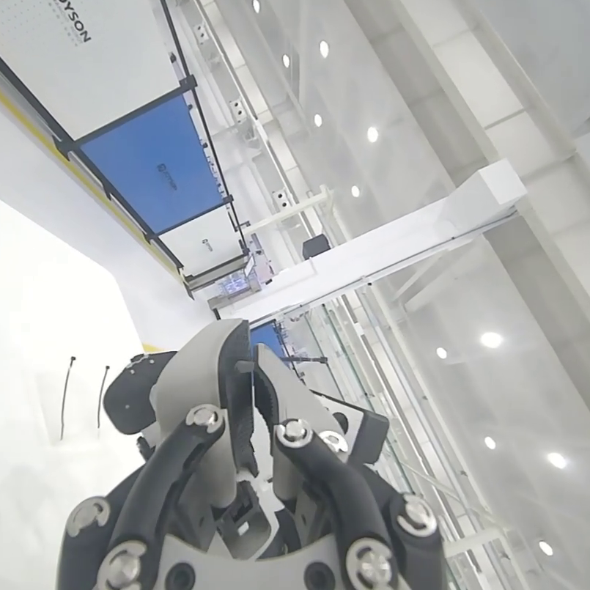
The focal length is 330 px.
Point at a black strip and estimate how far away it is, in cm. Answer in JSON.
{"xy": [188, 82], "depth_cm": 191.6}
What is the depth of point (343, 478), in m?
0.078
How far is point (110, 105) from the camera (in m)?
1.876
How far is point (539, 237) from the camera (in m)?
2.248
